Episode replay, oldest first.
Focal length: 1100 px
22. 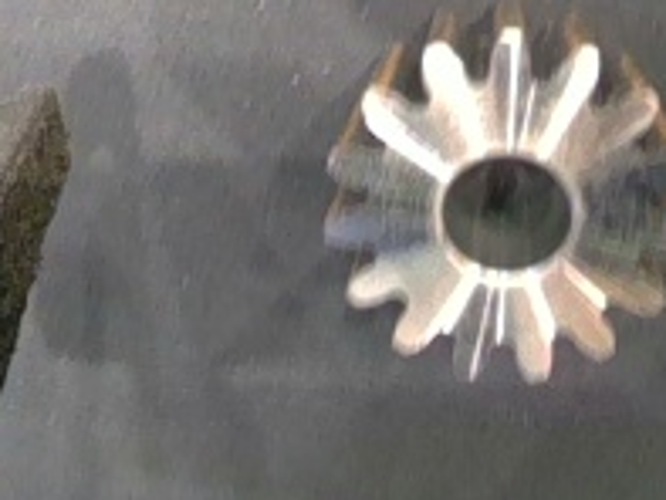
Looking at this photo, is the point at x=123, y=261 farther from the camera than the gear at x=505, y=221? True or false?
true

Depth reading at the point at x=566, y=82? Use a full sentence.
Along the camera's viewing axis, the point at x=566, y=82 is 4.6 inches out.

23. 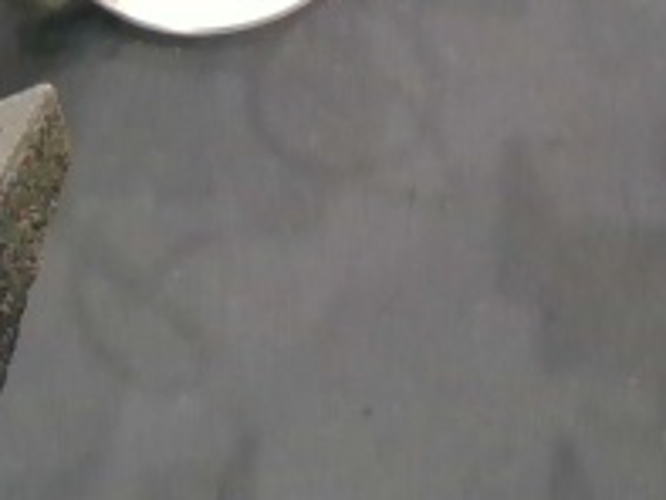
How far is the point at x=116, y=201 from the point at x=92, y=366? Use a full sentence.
distance from the point at x=116, y=201 to the point at x=92, y=366 is roughly 2.3 inches

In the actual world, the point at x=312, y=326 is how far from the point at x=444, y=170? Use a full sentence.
The point at x=312, y=326 and the point at x=444, y=170 are 2.9 inches apart.

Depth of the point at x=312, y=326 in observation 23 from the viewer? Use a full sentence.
The point at x=312, y=326 in observation 23 has a depth from the camera of 15.1 inches.

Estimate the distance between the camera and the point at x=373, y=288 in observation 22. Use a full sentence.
The point at x=373, y=288 in observation 22 appears at a camera distance of 5.2 inches.

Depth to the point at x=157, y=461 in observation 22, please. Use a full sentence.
The distance between the lens and the point at x=157, y=461 in observation 22 is 6.8 inches.

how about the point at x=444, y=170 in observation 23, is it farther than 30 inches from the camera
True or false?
false

